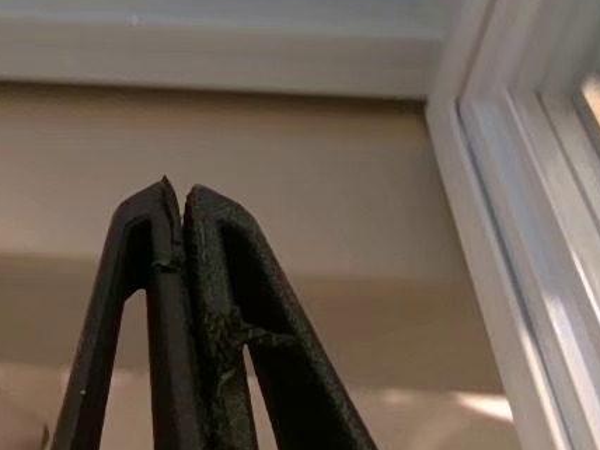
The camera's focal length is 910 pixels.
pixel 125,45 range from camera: 46 cm.
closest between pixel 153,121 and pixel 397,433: Pixel 153,121.
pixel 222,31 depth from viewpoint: 47 cm.
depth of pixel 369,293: 43 cm.
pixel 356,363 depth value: 47 cm.
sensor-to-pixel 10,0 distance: 45 cm.
